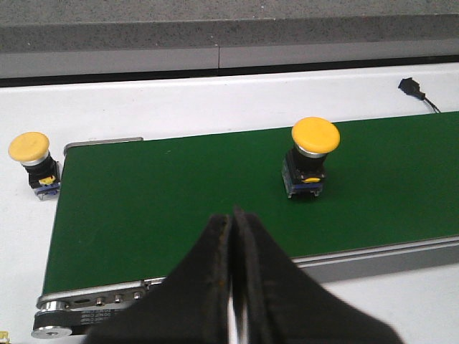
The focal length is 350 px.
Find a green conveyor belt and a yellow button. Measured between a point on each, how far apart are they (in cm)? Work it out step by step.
Green conveyor belt: at (138, 201), depth ≈ 32.4 cm
Yellow button: at (316, 135), depth ≈ 29.0 cm
Offset in the image plane ≈ 16.6 cm
Depth offset = 32.4 - 29.0 = 3.4 cm
Distance = √(offset in the image plane² + depth offset²) = √(16.6² + 3.4²) = 16.9 cm
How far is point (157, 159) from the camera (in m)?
0.36
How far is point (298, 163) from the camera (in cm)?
30.5
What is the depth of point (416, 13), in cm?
50.5
